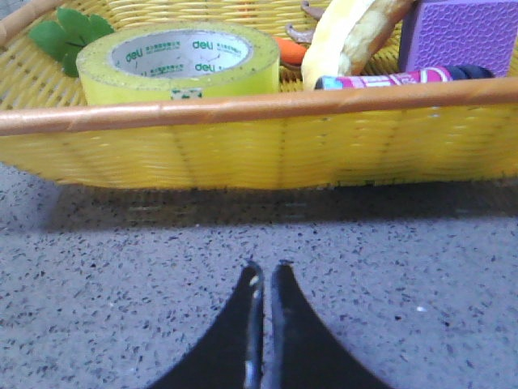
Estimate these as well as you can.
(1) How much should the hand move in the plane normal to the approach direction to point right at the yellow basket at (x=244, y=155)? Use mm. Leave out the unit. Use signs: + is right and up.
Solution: -8, 24
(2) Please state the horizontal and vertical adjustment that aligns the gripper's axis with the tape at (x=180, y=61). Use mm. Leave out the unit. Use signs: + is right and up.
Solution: -53, 56
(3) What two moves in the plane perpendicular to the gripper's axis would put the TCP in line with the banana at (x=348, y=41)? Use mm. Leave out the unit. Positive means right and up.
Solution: 60, 68
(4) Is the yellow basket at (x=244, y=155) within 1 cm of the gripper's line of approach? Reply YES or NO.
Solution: NO
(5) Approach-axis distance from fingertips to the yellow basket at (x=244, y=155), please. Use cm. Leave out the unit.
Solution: 6.6
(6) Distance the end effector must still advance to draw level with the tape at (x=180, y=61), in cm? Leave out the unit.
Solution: 18.1
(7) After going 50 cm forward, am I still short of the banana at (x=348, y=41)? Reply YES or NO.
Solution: NO
